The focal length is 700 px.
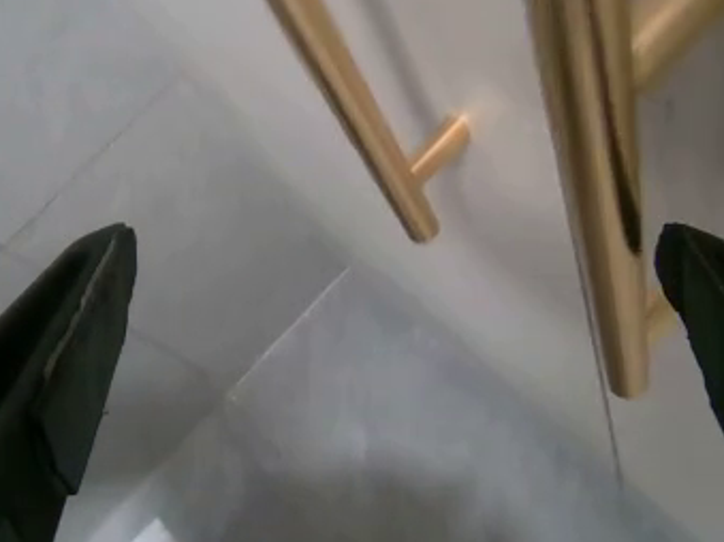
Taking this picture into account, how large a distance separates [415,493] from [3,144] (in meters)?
0.54

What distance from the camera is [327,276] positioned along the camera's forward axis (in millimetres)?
902

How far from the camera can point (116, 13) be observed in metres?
0.55

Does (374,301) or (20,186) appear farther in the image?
(374,301)

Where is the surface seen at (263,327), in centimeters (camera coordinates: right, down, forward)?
(-12.4, 7.2, 88.4)

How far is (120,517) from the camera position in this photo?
933 millimetres

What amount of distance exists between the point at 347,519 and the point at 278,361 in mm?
218

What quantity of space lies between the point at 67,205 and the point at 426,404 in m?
0.45

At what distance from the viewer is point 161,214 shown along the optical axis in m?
0.69

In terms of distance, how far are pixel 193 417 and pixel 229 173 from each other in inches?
13.83

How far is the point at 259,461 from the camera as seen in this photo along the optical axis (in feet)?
2.87

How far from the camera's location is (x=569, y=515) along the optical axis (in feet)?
2.36

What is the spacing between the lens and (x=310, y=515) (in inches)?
32.31

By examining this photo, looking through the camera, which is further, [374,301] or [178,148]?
[374,301]

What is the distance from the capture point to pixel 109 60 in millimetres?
564

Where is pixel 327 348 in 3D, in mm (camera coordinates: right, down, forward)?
(-44, 99, 891)

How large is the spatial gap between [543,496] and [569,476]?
0.110 feet

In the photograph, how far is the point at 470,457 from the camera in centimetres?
77.6

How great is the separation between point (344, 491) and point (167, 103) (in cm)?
47.6

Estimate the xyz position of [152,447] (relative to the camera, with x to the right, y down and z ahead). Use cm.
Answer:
(-27.1, 22.8, 90.4)

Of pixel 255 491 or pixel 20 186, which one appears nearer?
pixel 20 186
